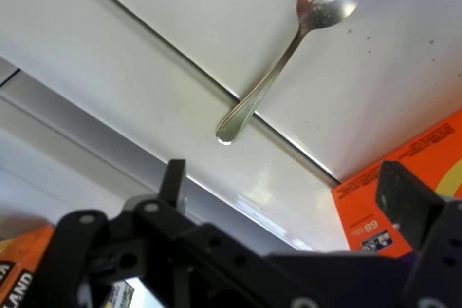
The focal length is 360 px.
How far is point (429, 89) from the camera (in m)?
0.27
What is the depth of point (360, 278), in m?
0.09
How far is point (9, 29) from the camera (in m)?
0.25
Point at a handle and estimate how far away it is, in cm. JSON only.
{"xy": [233, 123], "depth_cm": 29.2}
